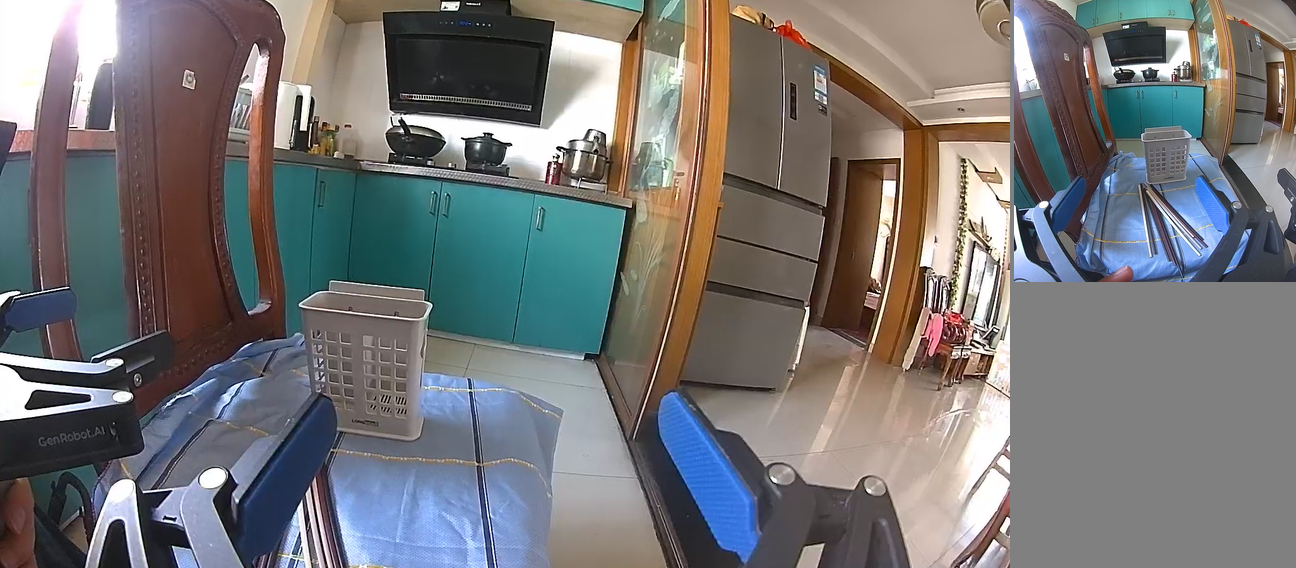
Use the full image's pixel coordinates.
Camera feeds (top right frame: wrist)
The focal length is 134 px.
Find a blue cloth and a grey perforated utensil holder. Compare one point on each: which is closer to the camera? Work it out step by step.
Blue cloth: at (1121, 217), depth ≈ 29.3 cm
Grey perforated utensil holder: at (1166, 156), depth ≈ 37.8 cm
Depths: 29.3 < 37.8
Answer: blue cloth
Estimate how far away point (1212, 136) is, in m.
1.398
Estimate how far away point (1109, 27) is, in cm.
146.3
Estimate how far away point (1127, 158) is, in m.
0.561
